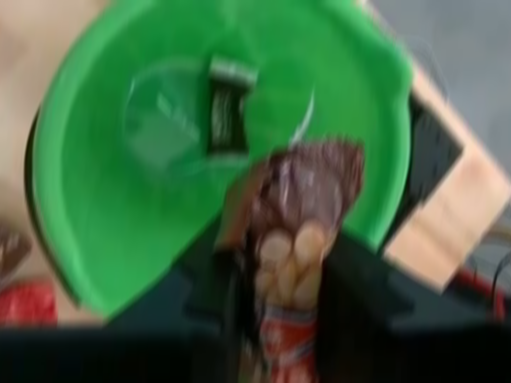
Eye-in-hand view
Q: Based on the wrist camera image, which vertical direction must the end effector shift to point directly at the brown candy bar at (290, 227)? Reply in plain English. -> In the wrist camera frame, the gripper points at the brown candy bar at (290, 227) by going up.
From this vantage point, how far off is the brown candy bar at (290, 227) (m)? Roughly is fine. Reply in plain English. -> The brown candy bar at (290, 227) is at a depth of 0.08 m.
